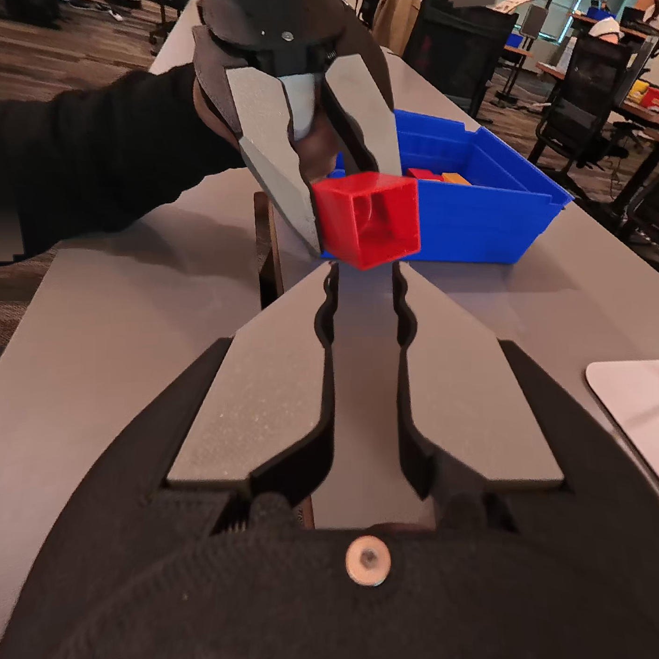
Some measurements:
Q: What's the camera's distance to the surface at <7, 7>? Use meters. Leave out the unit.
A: 2.946
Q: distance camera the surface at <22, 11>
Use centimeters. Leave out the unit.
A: 300.6
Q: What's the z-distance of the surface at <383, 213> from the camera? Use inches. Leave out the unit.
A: 6.2
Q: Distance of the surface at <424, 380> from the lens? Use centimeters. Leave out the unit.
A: 8.2
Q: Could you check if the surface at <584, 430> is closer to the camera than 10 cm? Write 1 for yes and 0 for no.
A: 1
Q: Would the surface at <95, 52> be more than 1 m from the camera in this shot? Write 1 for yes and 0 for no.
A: 1
